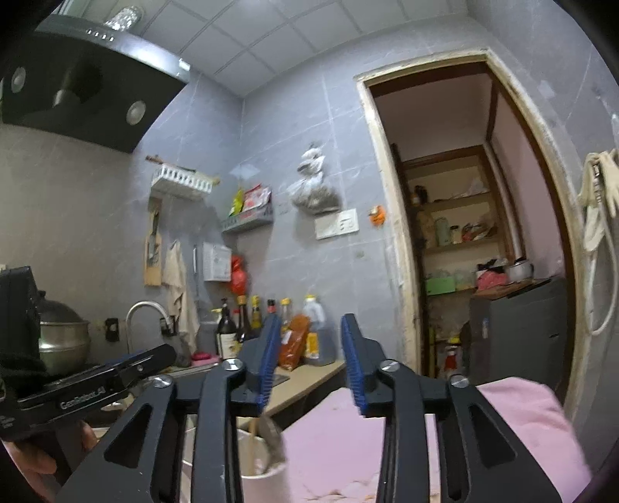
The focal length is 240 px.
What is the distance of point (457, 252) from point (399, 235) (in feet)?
4.461

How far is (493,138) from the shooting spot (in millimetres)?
1279

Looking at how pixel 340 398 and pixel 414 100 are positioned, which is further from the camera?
pixel 414 100

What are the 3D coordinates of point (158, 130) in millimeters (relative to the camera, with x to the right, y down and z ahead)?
(-670, -574, 801)

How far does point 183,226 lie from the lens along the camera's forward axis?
905 mm

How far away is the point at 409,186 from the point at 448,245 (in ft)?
2.165

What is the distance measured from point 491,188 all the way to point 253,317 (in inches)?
79.99

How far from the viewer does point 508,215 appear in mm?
1374

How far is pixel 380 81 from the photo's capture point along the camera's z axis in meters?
0.870

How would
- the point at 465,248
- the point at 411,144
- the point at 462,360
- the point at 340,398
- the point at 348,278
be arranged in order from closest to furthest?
the point at 340,398 → the point at 348,278 → the point at 462,360 → the point at 465,248 → the point at 411,144

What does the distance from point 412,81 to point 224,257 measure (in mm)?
1240

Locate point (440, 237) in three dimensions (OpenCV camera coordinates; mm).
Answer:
(1135, -174, 1789)

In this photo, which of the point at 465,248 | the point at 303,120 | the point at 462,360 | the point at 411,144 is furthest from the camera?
the point at 411,144

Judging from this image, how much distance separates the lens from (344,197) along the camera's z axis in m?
0.881

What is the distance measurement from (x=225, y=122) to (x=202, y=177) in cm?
55.9

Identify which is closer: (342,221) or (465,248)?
(342,221)

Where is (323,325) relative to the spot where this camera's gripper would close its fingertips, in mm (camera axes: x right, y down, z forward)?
(56, 193, 664)

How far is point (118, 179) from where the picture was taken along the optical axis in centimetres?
65.2

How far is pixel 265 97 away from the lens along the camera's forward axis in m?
1.208

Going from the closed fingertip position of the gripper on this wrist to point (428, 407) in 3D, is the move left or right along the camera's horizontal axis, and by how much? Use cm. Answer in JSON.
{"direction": "right", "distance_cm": 4.1}

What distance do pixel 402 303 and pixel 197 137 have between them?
1185 mm

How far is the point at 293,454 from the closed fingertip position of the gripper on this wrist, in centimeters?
30.5

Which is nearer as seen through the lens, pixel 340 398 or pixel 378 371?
pixel 378 371

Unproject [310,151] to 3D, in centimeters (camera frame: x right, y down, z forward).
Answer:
(1.6, -43.3, 90.3)

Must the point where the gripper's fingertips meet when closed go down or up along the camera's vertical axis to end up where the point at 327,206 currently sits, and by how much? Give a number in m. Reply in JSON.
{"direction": "up", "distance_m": 0.230}

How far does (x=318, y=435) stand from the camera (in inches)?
12.93

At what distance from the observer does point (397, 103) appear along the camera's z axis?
4.589 ft
